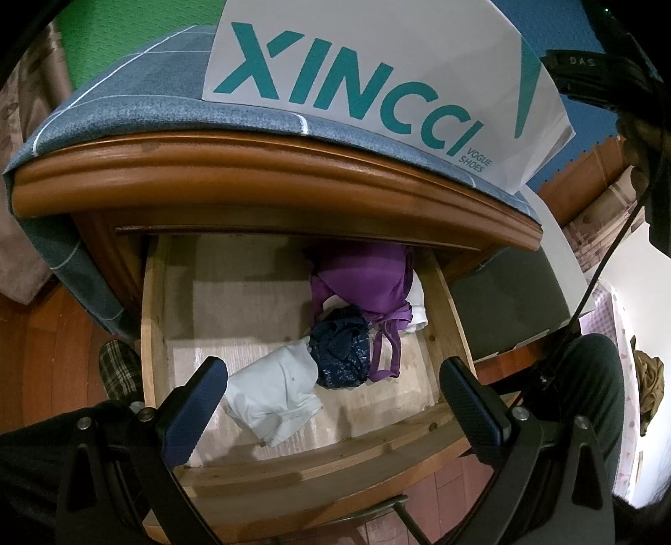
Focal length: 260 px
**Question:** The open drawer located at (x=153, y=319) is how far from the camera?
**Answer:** 19 cm

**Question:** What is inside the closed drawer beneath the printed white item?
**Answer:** The drawer is not closed; it is pulled open, with a few garments visible inside.

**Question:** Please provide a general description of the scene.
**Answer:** A wooden drawer containing a few items of clothing stands open beneath a brown tabletop with a curved edge. A blue cloth and a white item with printed lettering lie on the tabletop. Black gripper jaws extend into the view from the lower part of the photo, above a reddish-brown floor.

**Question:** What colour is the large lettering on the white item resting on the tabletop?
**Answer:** The large lettering is teal.

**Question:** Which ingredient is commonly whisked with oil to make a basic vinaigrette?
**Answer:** Vinegar

